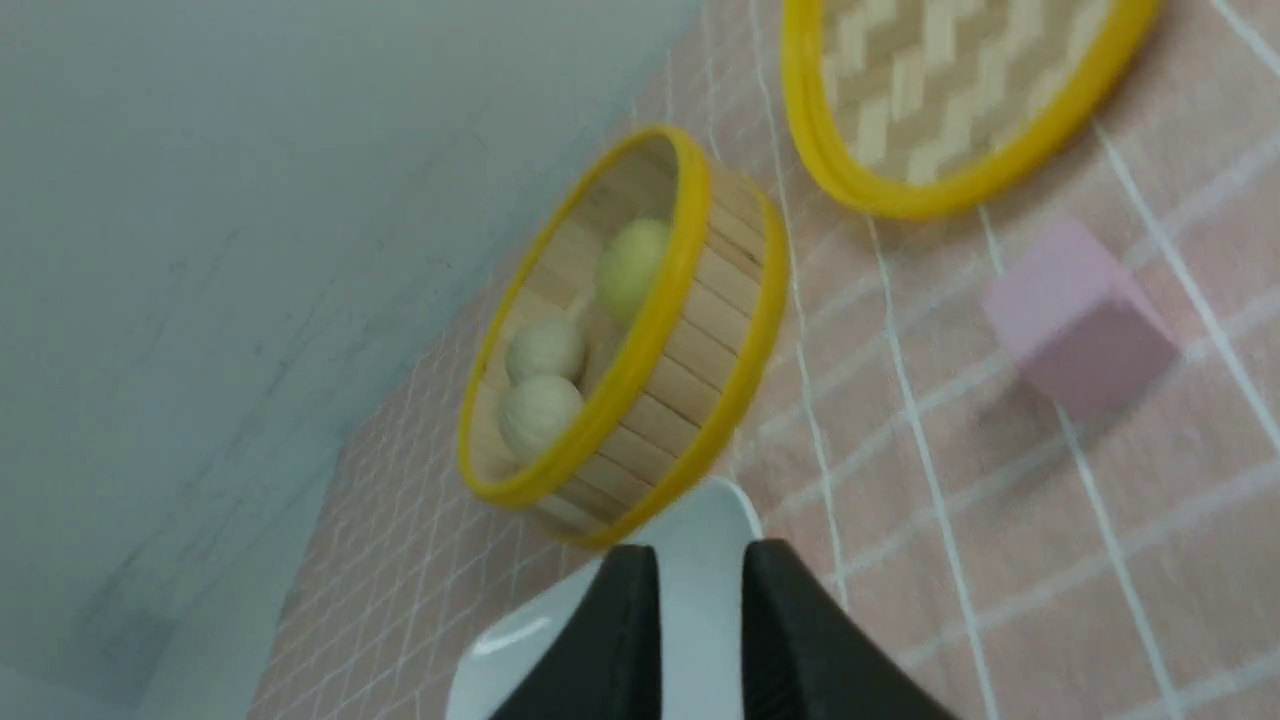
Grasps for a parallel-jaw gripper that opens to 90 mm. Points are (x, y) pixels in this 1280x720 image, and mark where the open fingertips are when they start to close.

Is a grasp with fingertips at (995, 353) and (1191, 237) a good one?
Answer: Yes

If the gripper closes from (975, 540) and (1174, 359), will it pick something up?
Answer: No

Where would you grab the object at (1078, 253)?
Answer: [[1017, 383], [1191, 270]]

